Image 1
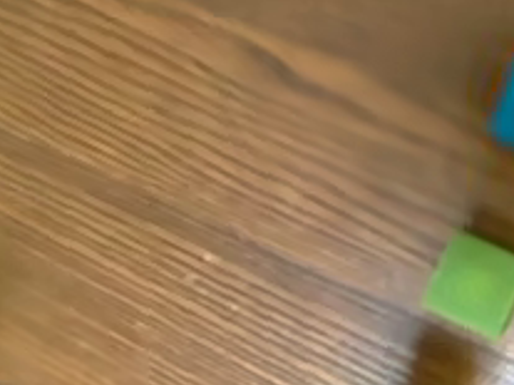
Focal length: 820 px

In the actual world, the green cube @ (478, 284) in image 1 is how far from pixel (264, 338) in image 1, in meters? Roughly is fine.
Around 0.09 m.
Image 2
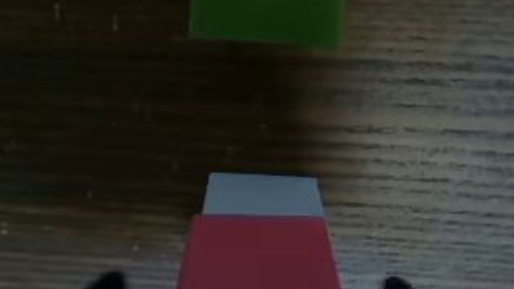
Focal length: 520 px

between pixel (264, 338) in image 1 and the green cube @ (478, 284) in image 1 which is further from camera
Pixel (264, 338) in image 1 is further away.
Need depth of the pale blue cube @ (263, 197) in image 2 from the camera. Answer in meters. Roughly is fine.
Around 0.11 m.
